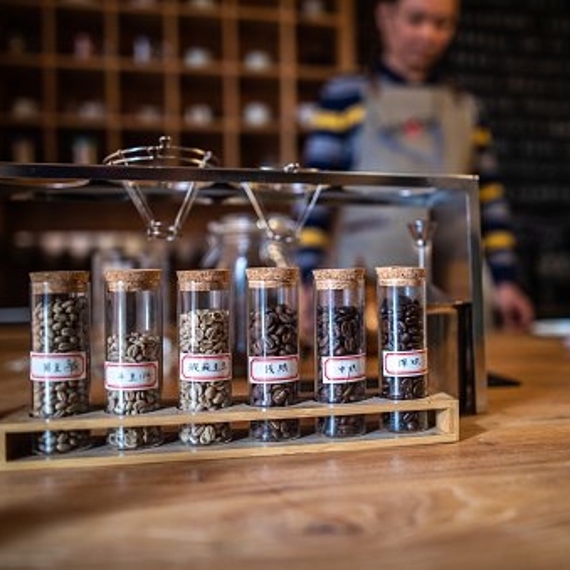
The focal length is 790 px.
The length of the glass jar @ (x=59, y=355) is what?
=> About 10.3 centimeters.
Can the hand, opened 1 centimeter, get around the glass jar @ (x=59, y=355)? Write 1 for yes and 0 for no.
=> 0
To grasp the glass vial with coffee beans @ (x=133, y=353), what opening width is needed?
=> About 3.2 centimeters.
